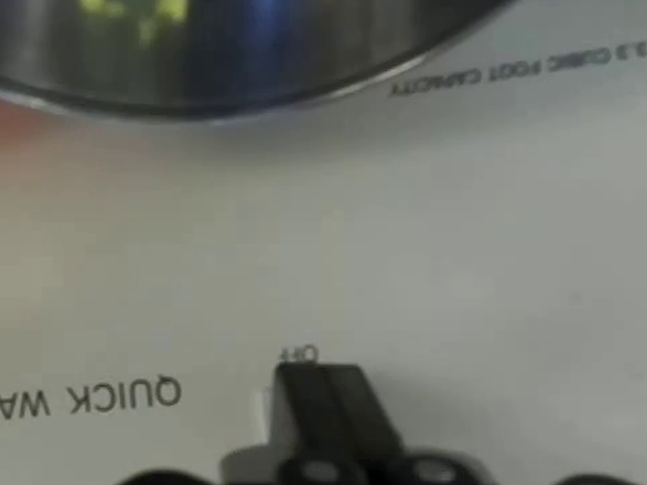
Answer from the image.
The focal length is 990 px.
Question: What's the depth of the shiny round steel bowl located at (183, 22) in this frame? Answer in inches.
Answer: Approximately 6.1 in.

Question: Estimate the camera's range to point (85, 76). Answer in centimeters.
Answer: I'd say 15.7 cm.

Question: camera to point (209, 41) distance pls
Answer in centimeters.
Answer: 15.8 cm or so.

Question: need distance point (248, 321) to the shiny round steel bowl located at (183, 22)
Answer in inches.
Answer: I get 2.2 in.

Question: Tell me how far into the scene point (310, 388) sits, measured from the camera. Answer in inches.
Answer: The depth is 6.1 in.

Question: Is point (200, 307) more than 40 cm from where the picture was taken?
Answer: no

